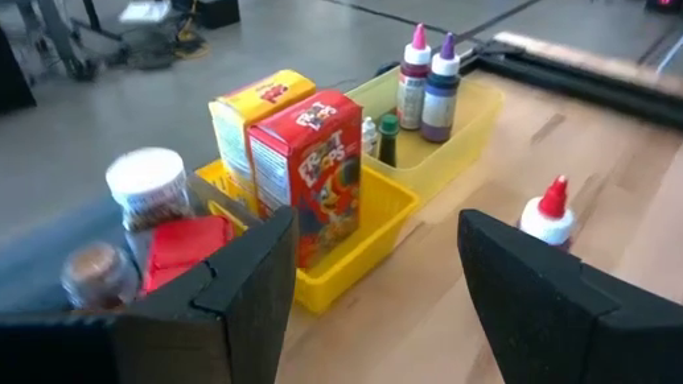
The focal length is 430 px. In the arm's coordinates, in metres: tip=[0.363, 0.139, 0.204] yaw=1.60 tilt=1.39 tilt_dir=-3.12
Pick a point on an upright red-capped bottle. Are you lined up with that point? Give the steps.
Upright red-capped bottle: at (547, 213)
Going straight down, the gripper lands: below the picture
Offset right in the picture ≈ 0.114 m
Offset up in the picture ≈ 0.111 m
Picture right, in the arm's axes = (cos(yaw), sin(yaw)) = (cos(1.60), sin(1.60)) = (-0.029, 1.000)
Picture up, in the arm's axes = (-sin(yaw), cos(yaw)) = (-1.000, -0.029)
Move = offset right · picture right + offset up · picture up = 0.114 · (-0.029, 1.000) + 0.111 · (-1.000, -0.029) = (-0.114, 0.111) m
Target = tip + move = (0.363, 0.139) + (-0.114, 0.111) = (0.249, 0.250) m
Length of the move = √((-0.114)² + 0.111²) = 0.159 m
Lined up (within 0.02 m)? 0.159 ≥ 0.02, so no
